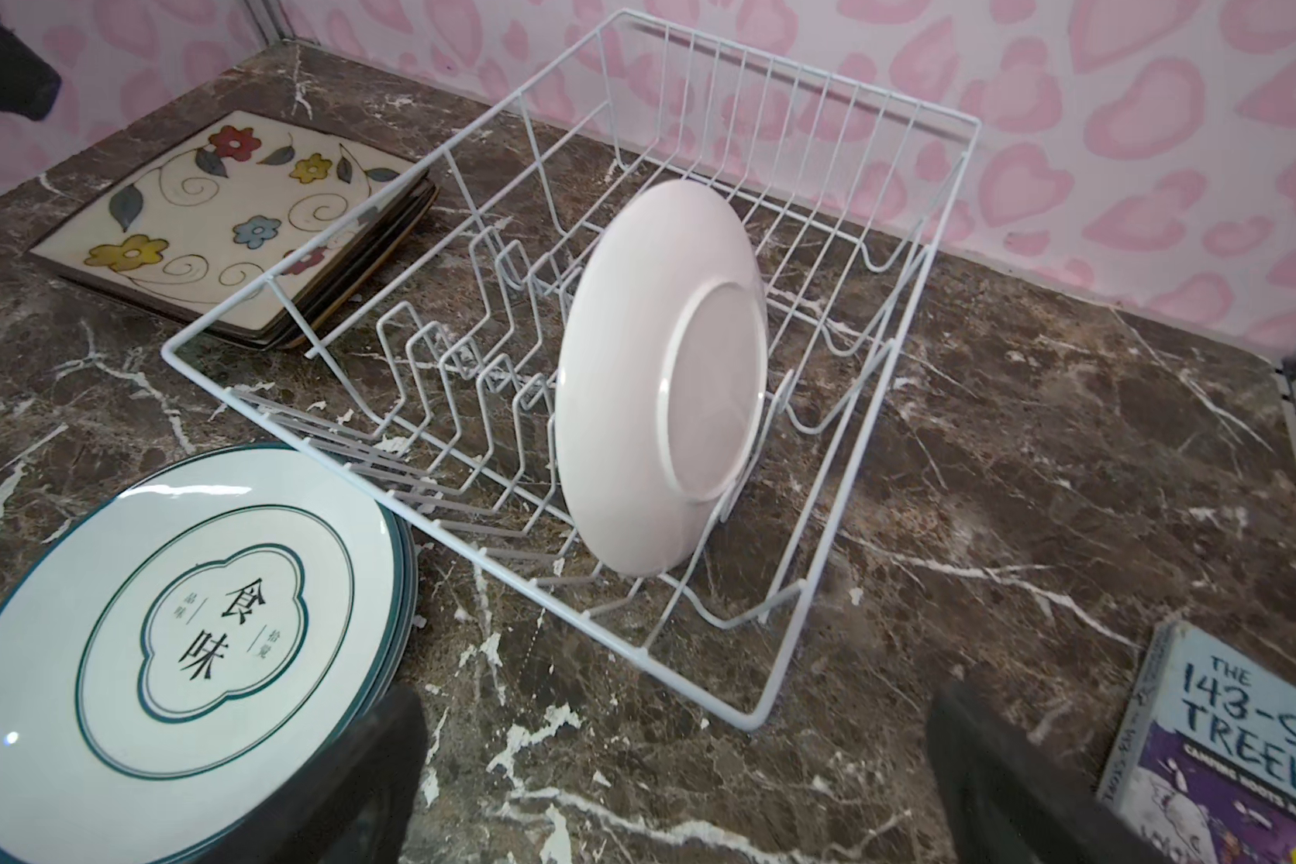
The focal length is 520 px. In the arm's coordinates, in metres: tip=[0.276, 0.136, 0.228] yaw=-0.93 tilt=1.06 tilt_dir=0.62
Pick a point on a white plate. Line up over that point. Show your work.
White plate: at (660, 382)
Spot straight below the gripper: (655, 765)
Offset right in the image ≈ 0.000 m
Offset up in the image ≈ 0.131 m
Image right, in the arm's axes = (cos(yaw), sin(yaw)) = (cos(-0.93), sin(-0.93)) = (0.598, -0.802)
Image up, in the arm's axes = (-sin(yaw), cos(yaw)) = (0.802, 0.598)
Move = offset right × image right + offset up × image up = 0.000 × (0.598, -0.802) + 0.131 × (0.802, 0.598) = (0.105, 0.078) m
New position = tip + move = (0.276, 0.136) + (0.105, 0.078) = (0.381, 0.214) m
Distance to move = √(0.105² + 0.078²) = 0.131 m
Lined up before the move (within 0.02 m)? 0.131 ≥ 0.02, so no
